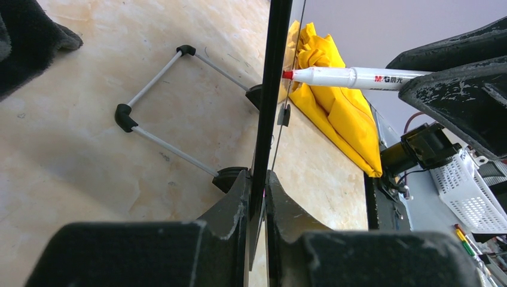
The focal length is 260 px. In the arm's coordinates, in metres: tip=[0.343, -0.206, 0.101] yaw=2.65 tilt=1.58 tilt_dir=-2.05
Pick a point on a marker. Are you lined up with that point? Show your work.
Marker: at (354, 78)
Spot straight below the gripper: (189, 228)
Error right in the picture ≈ 0.002 m
Error up in the picture ≈ 0.017 m
Picture right, in the arm's axes = (cos(yaw), sin(yaw)) = (cos(2.65), sin(2.65)) = (-0.882, 0.472)
Picture up, in the arm's axes = (-sin(yaw), cos(yaw)) = (-0.472, -0.882)
Move = error right × picture right + error up × picture up = 0.002 × (-0.882, 0.472) + 0.017 × (-0.472, -0.882) = (-0.010, -0.014) m
Goal = tip + move = (0.343, -0.206) + (-0.010, -0.014) = (0.333, -0.220) m
Distance to move = √((-0.010)² + (-0.014)²) = 0.017 m
Lined up (within 0.02 m)? 0.017 < 0.02, so yes
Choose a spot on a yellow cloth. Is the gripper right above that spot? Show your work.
Yellow cloth: at (335, 107)
Spot straight below the gripper: (189, 228)
Error right in the picture ≈ 0.202 m
Error up in the picture ≈ 0.250 m
Picture right, in the arm's axes = (cos(yaw), sin(yaw)) = (cos(2.65), sin(2.65)) = (-0.882, 0.472)
Picture up, in the arm's axes = (-sin(yaw), cos(yaw)) = (-0.472, -0.882)
Move = error right × picture right + error up × picture up = 0.202 × (-0.882, 0.472) + 0.250 × (-0.472, -0.882) = (-0.296, -0.125) m
Goal = tip + move = (0.343, -0.206) + (-0.296, -0.125) = (0.047, -0.331) m
Distance to move = √((-0.296)² + (-0.125)²) = 0.321 m
Lined up (within 0.02 m)? 0.321 ≥ 0.02, so no
